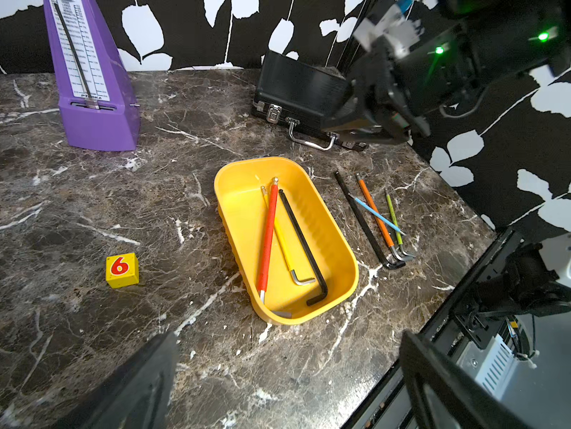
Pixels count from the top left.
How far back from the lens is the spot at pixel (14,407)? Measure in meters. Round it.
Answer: Close to 0.24 m.
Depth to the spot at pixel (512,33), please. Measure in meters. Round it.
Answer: About 0.16 m from the camera.
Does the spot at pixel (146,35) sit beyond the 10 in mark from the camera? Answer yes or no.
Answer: yes
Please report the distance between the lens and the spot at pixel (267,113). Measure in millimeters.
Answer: Approximately 536 mm.
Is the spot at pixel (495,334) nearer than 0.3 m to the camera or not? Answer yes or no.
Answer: no
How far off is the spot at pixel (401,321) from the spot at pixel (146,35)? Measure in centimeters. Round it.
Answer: ~71 cm
